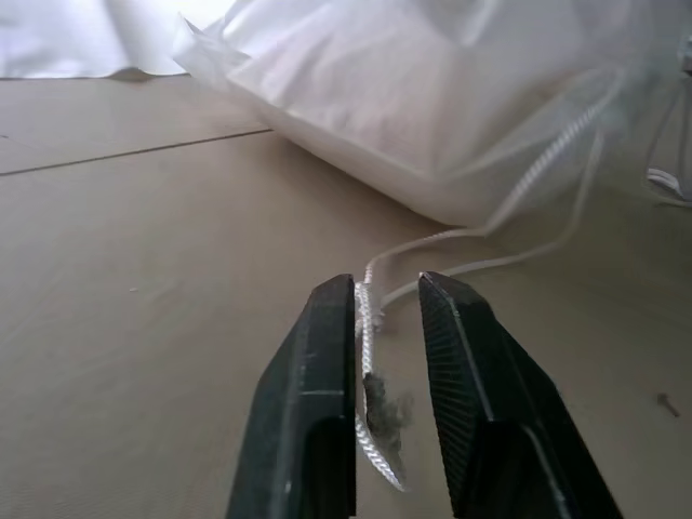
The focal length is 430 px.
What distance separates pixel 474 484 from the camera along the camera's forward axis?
6.3 centimetres

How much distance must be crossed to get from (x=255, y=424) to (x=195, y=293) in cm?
11.1

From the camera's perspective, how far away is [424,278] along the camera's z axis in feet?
0.320

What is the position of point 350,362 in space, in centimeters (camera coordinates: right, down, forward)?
(0.1, 1.5, 6.5)

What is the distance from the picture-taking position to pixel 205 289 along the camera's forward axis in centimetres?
16.5

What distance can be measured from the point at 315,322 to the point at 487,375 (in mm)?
29

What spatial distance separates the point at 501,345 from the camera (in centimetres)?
6.9

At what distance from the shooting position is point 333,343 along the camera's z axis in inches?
2.67

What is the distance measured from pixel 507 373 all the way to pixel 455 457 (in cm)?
1.6

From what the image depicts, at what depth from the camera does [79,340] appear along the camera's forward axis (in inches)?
5.46

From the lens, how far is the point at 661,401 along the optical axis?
0.152 metres

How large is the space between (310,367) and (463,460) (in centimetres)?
2.7

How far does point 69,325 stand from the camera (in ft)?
0.468

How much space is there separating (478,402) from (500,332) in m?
0.015

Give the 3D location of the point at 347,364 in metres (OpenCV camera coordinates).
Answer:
(0.000, 0.015, 0.064)

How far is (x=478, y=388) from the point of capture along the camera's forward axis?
63 mm

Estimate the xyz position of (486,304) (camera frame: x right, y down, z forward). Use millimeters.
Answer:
(26, 7, 78)
